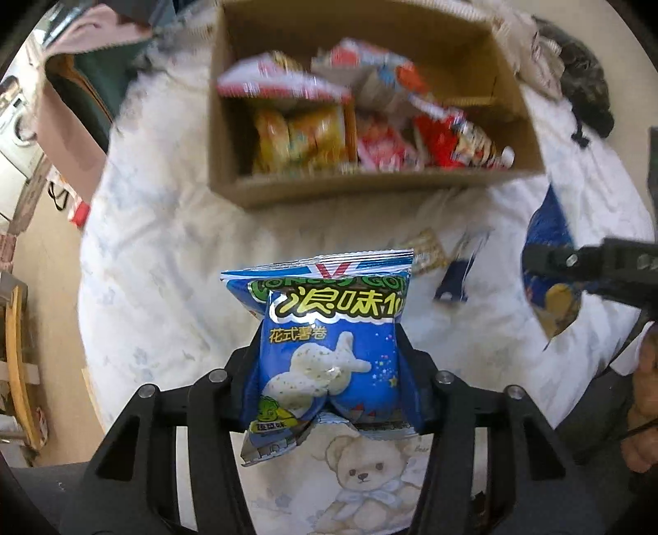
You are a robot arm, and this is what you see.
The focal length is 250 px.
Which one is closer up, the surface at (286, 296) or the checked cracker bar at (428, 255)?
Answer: The surface at (286, 296).
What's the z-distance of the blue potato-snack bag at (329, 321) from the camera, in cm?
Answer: 9.7 cm.
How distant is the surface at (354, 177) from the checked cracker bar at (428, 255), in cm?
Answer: 10.3 cm.
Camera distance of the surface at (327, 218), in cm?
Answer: 21.7 cm.
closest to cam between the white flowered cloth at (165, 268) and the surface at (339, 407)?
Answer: The surface at (339, 407).
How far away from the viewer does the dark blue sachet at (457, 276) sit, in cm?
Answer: 19.2 cm.
